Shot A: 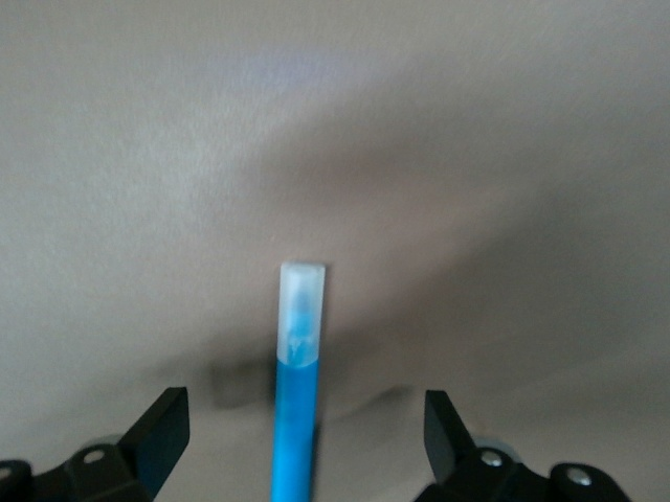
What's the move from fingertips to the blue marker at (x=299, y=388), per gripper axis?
Estimate: 0.4 centimetres left, 1.1 centimetres up and 1.2 centimetres back.

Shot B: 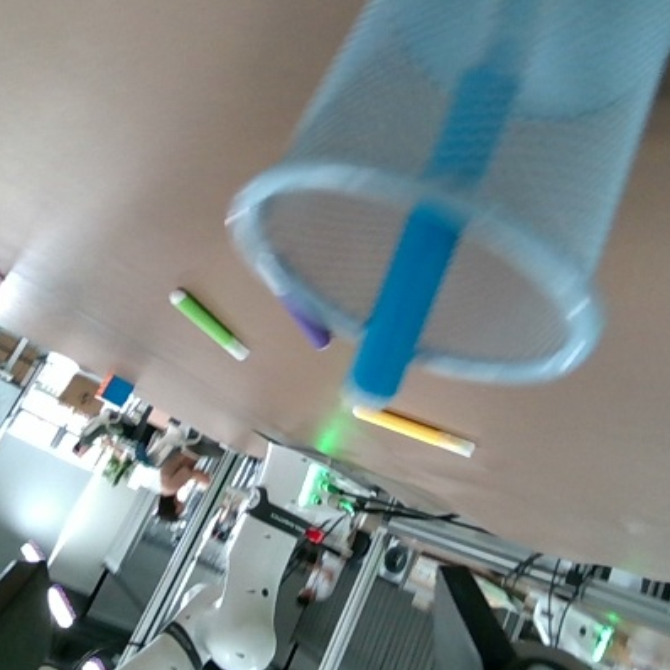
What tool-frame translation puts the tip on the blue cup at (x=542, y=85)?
You'd move 6.0 centimetres right, 11.4 centimetres up and 2.2 centimetres back.

